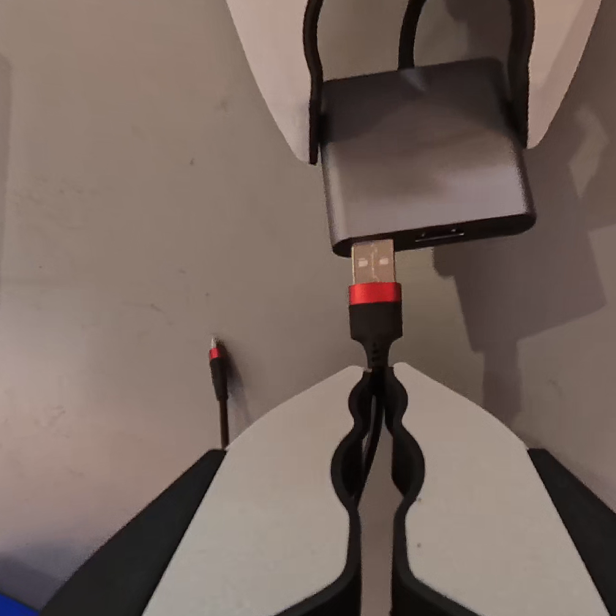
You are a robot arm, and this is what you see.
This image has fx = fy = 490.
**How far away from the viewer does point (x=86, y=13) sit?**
It's about 343 millimetres away.

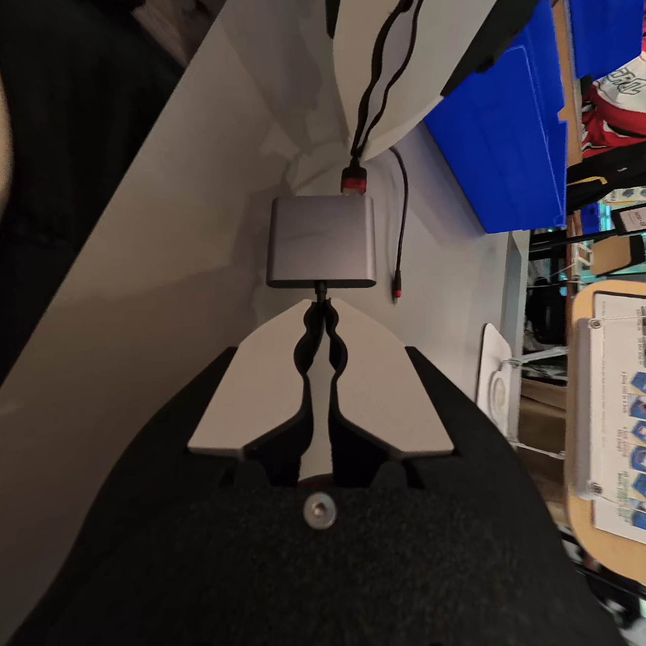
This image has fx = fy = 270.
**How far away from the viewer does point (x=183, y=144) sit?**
It's about 142 millimetres away.

